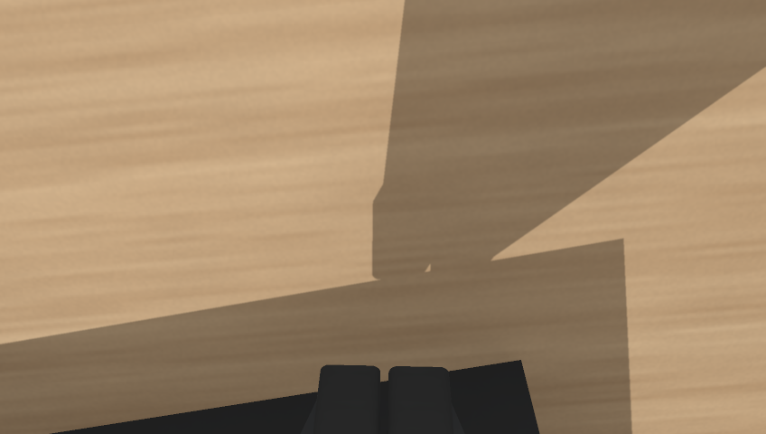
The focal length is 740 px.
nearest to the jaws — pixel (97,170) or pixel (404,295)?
pixel (404,295)
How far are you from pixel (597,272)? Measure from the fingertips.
about 0.039 metres
